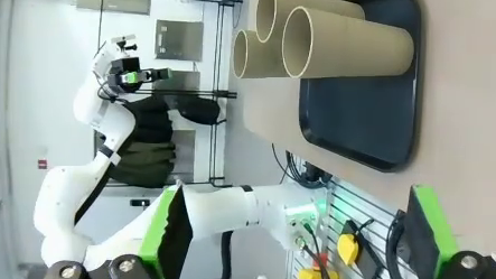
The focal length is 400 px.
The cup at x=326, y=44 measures 73 mm across.
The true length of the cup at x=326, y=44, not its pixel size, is 172 mm.
